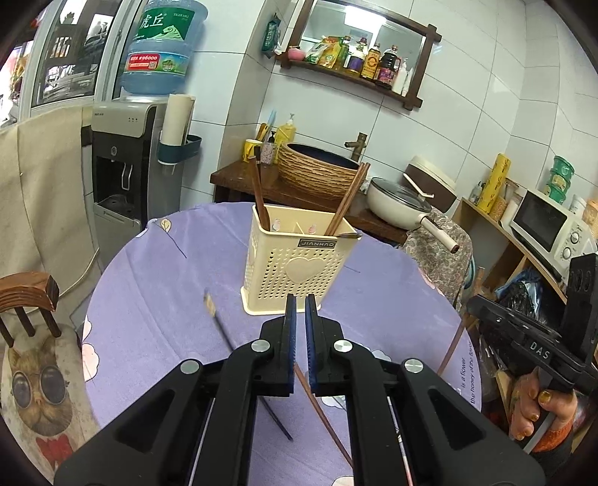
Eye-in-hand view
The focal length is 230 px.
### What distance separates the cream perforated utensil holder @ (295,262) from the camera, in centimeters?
29.7

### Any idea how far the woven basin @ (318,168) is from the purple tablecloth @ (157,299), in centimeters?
66.0

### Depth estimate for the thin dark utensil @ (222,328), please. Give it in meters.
0.298

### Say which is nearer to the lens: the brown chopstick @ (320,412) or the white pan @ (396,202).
brown chopstick

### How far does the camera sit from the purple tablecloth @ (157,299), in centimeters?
29.5

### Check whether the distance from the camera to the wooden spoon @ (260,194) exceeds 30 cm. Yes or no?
No

